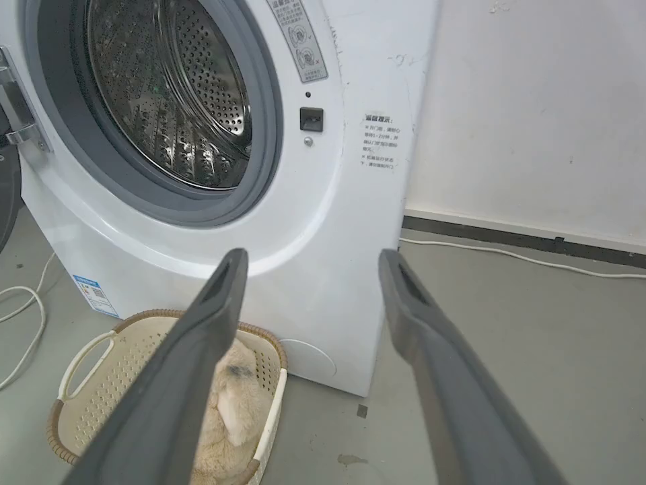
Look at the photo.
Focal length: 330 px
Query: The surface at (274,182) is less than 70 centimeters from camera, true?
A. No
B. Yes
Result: B
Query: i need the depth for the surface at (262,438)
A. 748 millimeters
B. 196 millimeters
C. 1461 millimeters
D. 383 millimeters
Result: D
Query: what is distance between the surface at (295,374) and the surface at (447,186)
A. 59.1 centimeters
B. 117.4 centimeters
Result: A
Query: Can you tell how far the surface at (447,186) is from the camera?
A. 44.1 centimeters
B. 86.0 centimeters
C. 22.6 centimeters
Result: B
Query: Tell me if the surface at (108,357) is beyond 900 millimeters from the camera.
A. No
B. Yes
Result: A
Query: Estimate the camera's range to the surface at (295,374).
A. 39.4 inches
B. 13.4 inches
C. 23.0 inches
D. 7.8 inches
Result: C
